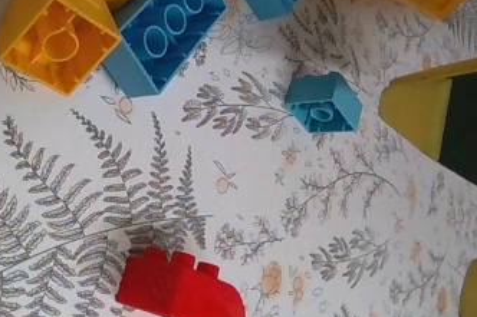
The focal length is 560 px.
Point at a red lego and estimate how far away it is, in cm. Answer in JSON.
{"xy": [174, 290], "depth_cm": 21.0}
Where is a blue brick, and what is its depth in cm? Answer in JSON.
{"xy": [171, 13], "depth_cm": 24.1}
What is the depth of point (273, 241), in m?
0.308
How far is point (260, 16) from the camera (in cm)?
31.5
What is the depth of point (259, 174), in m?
0.304
